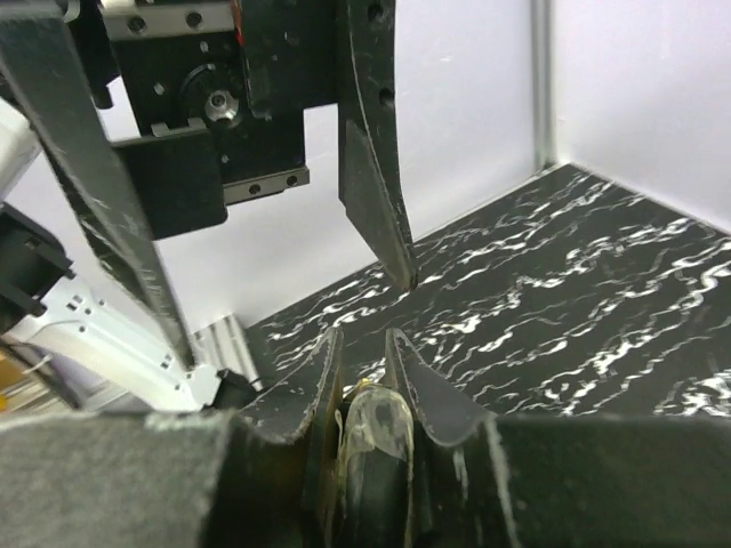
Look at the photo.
Say how far the point at (x=303, y=196) is from the point at (x=214, y=371). I need it in millimetres.
Answer:
Approximately 376mm.
Which is nearer in depth, the point at (x=224, y=63) or the point at (x=303, y=196)?
Answer:
The point at (x=224, y=63).
Taking the point at (x=134, y=101) as the reference, how far behind it is the point at (x=214, y=371) in depth? I need it in millimetres.
Answer:
Approximately 342mm.
The point at (x=97, y=357): more than 210mm from the lens or not?
Answer:
Yes.
From the camera's point of view, is the point at (x=519, y=449) more than 60mm away?
Answer:
No.
how far is the point at (x=134, y=101) from the point at (x=55, y=304) in real life
I need it in millimetres.
Answer:
Approximately 320mm.
